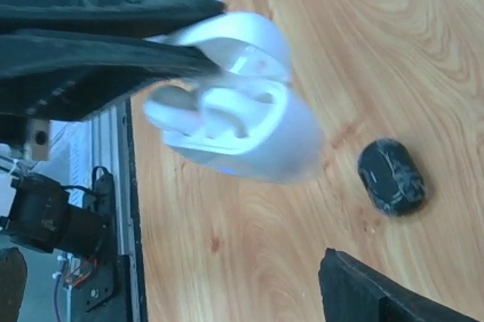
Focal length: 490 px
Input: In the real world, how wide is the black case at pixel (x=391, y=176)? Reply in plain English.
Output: The real width of the black case at pixel (x=391, y=176) is roughly 0.038m.
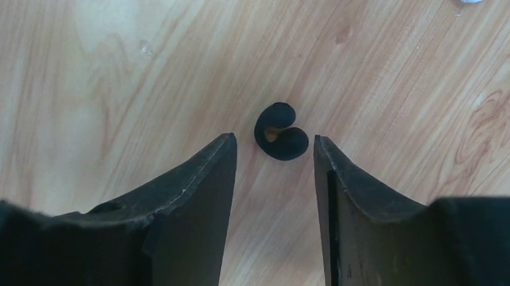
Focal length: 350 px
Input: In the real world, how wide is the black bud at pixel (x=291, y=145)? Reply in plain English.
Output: The real width of the black bud at pixel (x=291, y=145) is roughly 0.019m.
